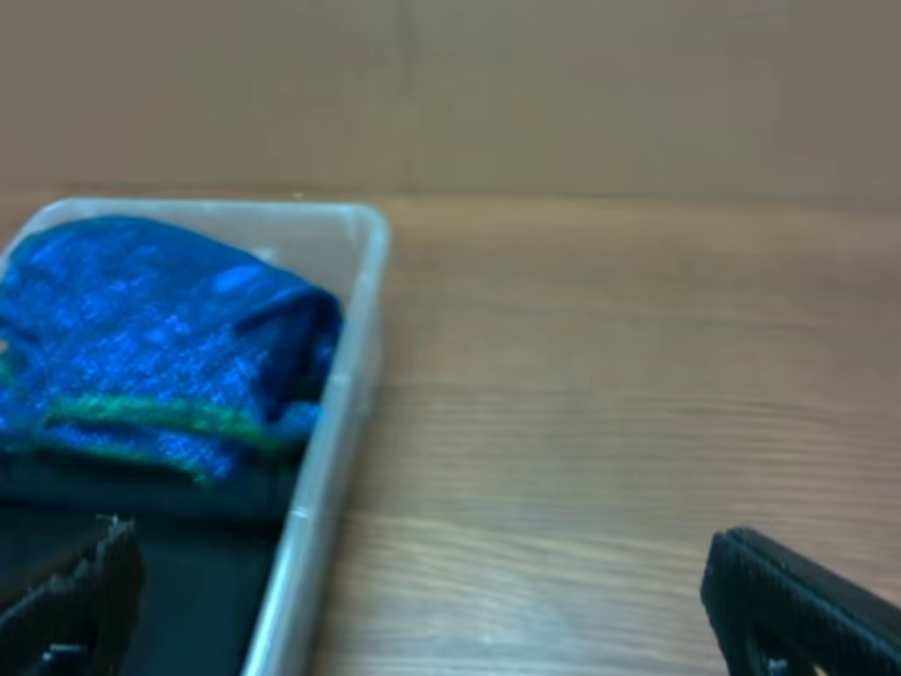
The blue sequined cloth at (158, 368) is on the left or the right of the end effector?
1) left
2) right
Answer: 1
